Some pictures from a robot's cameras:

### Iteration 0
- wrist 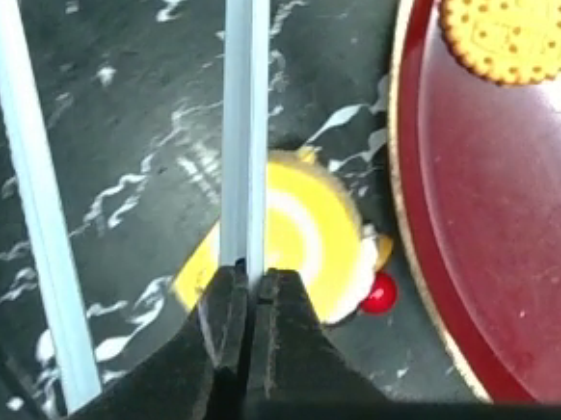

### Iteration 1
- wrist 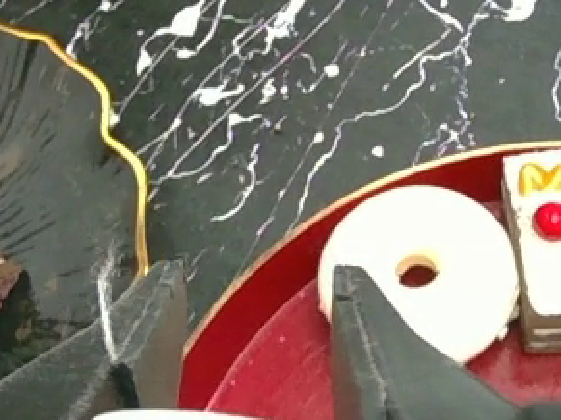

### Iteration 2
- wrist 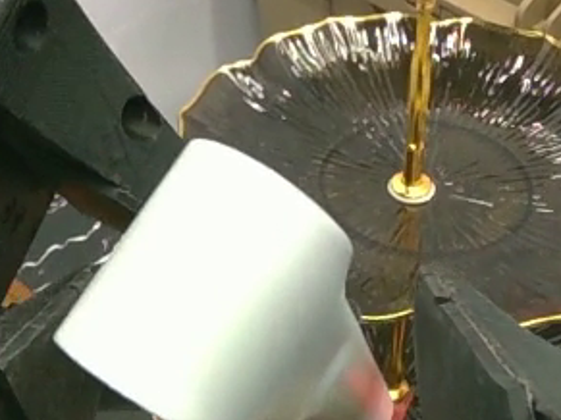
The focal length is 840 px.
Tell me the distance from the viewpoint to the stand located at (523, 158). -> 0.295 m
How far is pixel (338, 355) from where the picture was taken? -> 0.103 m
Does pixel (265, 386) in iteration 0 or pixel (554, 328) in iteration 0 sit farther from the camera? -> pixel (554, 328) in iteration 0
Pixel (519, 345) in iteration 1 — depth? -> 0.300 m
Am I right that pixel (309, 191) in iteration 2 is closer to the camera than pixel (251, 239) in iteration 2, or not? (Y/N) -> N
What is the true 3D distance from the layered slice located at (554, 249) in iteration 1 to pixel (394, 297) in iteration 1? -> 0.056 m
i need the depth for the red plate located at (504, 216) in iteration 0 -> 0.281 m
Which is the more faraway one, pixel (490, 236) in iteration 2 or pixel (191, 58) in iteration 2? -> pixel (191, 58) in iteration 2
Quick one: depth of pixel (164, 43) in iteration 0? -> 0.286 m
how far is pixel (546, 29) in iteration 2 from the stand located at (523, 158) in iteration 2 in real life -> 0.179 m
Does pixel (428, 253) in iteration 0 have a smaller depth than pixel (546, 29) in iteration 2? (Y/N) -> Y
